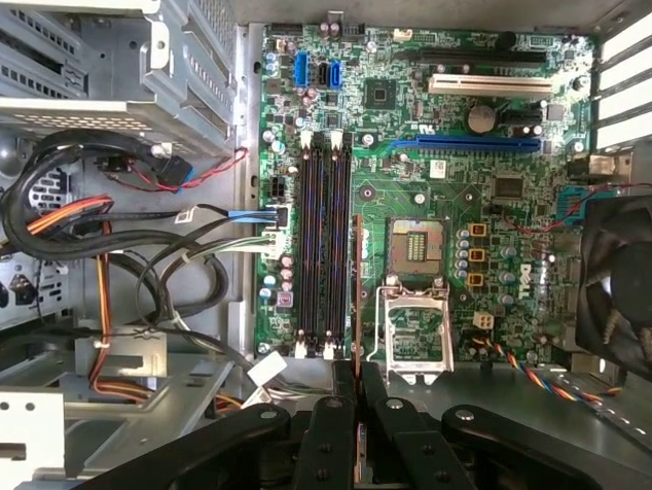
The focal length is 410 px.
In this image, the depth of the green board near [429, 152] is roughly 11.8in.
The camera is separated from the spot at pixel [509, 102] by 11.7in.
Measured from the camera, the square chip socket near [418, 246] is 11.9in away.
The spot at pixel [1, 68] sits 8.8in from the camera.
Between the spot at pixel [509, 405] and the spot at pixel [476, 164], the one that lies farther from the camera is the spot at pixel [476, 164].
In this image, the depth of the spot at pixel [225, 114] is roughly 10.9in.
